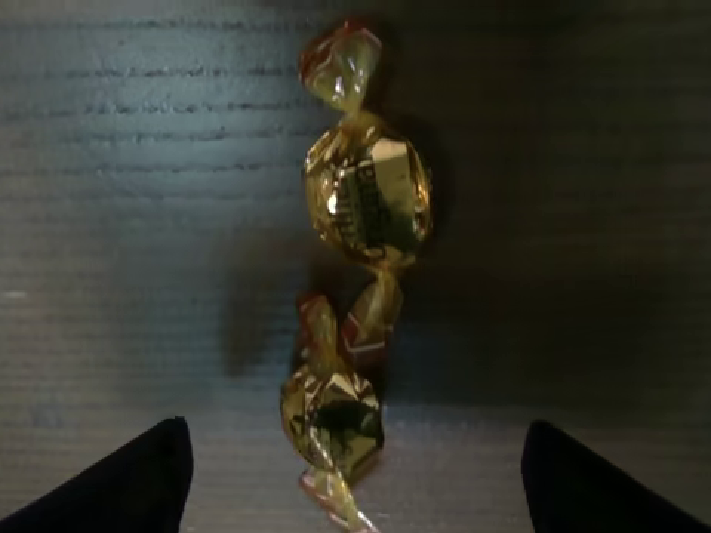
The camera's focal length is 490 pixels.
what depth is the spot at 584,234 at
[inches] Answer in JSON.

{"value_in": 3.8}

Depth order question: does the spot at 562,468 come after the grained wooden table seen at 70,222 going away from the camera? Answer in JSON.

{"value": false}

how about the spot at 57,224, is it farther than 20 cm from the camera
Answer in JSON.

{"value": false}

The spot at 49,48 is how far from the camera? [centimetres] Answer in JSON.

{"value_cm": 8.6}

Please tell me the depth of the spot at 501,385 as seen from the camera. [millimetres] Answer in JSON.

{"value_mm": 110}

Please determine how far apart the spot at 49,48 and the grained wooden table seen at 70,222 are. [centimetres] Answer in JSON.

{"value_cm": 3.3}

